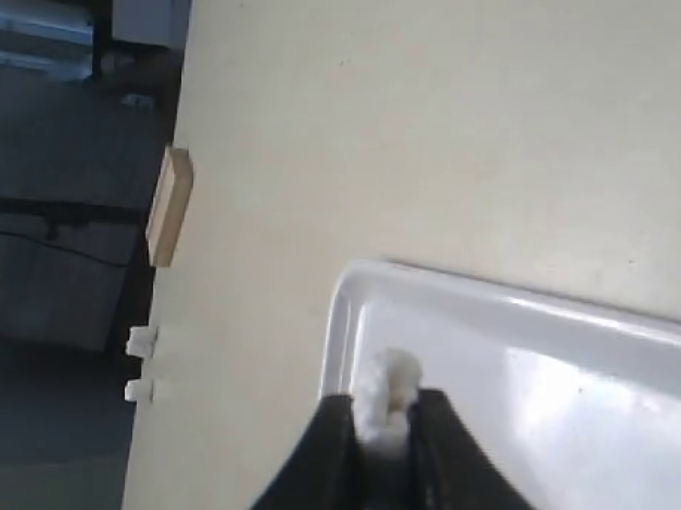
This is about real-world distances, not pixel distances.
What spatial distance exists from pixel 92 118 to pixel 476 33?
1.641 meters

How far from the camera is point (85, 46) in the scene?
81.93 inches

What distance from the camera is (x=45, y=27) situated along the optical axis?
2.461 metres

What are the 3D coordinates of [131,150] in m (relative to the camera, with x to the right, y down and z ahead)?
(-0.487, -0.244, 1.747)

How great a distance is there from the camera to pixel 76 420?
5.306 ft

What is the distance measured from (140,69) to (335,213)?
1482mm

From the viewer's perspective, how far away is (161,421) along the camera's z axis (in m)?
0.729

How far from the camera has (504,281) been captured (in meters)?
0.257

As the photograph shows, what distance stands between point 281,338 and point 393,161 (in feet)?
0.524

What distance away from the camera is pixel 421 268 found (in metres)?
0.310

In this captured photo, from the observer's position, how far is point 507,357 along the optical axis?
24.8 cm

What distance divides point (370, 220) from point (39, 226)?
1298 mm

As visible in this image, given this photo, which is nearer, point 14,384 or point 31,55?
point 14,384

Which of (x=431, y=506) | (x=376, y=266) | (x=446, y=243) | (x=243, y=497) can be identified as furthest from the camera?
(x=243, y=497)

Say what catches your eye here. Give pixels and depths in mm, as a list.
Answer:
- small wooden block (168,202): 722 mm

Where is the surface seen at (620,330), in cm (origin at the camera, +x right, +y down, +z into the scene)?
(7.5, 2.0, 19.5)

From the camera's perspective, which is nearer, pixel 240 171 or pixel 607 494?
pixel 607 494

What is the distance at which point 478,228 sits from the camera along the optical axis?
0.276 metres
